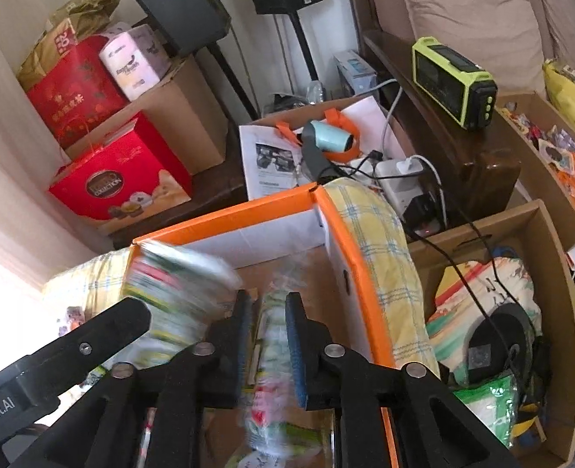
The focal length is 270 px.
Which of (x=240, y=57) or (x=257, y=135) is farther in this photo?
(x=240, y=57)

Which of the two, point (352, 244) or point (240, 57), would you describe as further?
point (240, 57)

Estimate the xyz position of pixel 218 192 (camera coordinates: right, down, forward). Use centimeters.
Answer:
(-16.1, -9.7, 60.6)

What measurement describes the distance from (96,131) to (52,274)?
35.2 centimetres

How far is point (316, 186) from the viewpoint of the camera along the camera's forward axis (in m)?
0.189

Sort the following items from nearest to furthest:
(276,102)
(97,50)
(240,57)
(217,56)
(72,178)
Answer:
1. (97,50)
2. (72,178)
3. (217,56)
4. (240,57)
5. (276,102)

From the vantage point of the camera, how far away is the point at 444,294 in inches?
13.30

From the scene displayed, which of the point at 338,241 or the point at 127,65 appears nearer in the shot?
the point at 338,241

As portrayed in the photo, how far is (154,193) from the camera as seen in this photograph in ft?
1.887

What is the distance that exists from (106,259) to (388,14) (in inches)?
34.82

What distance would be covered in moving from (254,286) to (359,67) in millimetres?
697

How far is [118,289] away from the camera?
293 mm

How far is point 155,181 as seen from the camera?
54.9cm

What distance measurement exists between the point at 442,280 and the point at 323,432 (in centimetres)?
29.1

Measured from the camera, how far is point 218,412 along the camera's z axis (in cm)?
17.9

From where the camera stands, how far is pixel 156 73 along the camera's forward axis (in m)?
0.471

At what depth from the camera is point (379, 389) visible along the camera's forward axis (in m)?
0.066

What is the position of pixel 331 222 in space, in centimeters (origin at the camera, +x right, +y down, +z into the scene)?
(2.9, -0.8, 17.7)

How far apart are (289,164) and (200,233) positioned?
1.315 ft

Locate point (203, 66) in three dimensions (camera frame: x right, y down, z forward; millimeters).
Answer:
(-251, -522, 685)

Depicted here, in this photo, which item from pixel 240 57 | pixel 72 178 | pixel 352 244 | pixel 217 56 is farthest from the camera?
pixel 240 57

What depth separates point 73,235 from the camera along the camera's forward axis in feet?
1.625

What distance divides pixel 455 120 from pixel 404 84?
0.554 ft
